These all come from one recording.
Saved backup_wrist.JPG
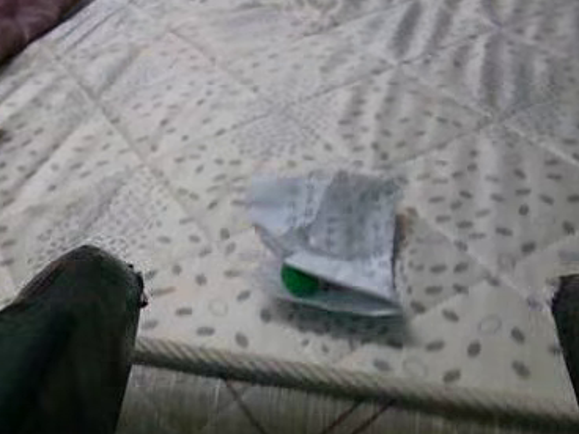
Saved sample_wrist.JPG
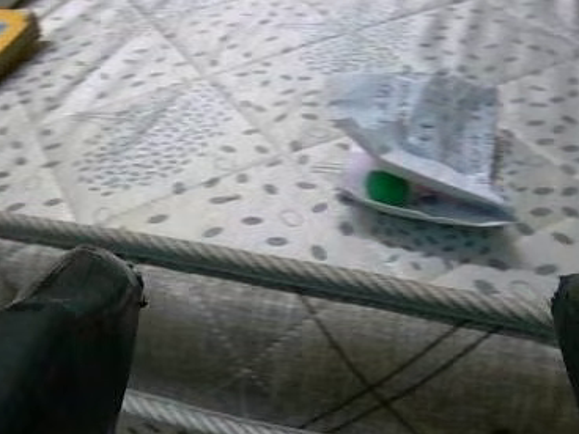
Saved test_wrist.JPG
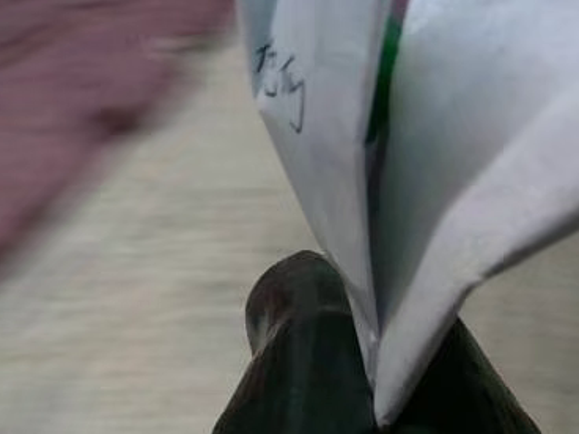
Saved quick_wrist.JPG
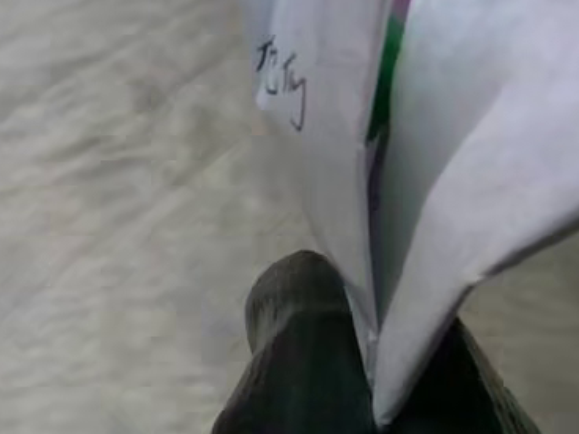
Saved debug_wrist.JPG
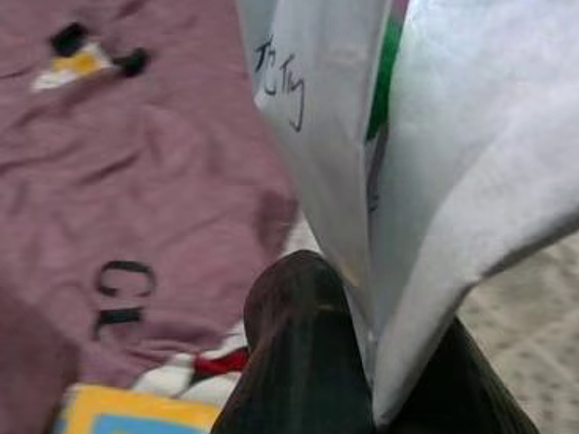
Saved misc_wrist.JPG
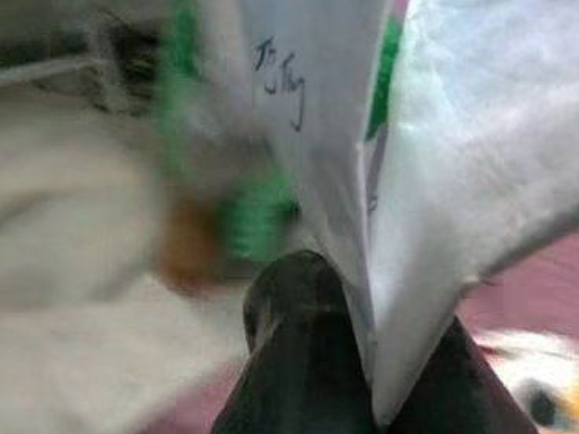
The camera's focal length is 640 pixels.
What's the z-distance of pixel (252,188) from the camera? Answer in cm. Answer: 98.7 cm
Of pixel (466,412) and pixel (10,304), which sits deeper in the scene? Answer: pixel (10,304)
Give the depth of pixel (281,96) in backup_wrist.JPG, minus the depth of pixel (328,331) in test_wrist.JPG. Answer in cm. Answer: 39.6 cm
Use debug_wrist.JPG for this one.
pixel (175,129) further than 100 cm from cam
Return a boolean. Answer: false
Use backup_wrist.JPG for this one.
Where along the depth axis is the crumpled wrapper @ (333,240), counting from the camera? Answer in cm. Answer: 31.0 cm
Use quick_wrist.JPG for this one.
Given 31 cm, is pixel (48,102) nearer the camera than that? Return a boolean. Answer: false
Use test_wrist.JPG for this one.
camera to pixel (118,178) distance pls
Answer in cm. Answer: 63.8 cm
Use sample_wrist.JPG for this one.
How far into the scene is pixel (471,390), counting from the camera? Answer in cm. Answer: 22.6 cm
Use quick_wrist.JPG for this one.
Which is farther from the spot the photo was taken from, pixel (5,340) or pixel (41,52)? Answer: pixel (41,52)
